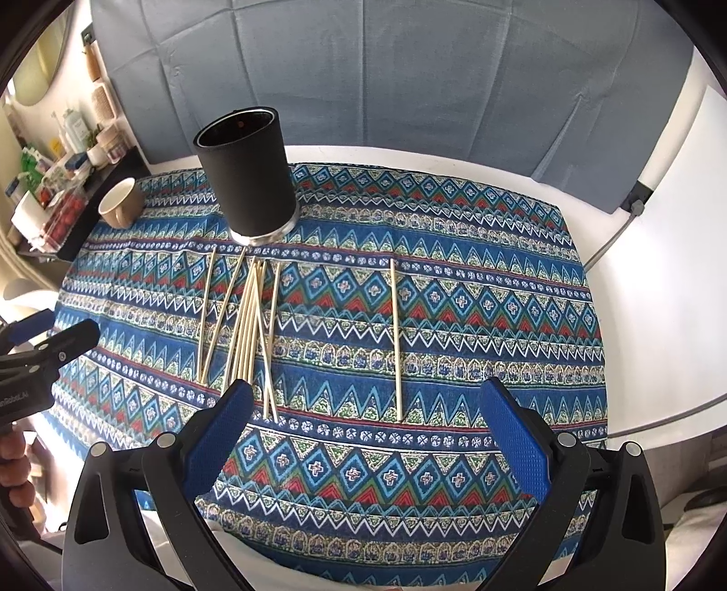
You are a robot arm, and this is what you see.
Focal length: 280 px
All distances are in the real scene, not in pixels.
| distance point 558,220 to point 357,127 | 40.3 cm. |
| range to point 489,467 | 23.6 cm. |
| less depth (point 476,312 vs point 558,220) | Point 476,312. |
| depth order point 357,127 vs point 475,480 - farther | Point 357,127. |
| point 344,520-point 385,286 closer to camera | Point 344,520. |
| distance between point 476,312 and point 385,286 | 11.7 cm. |
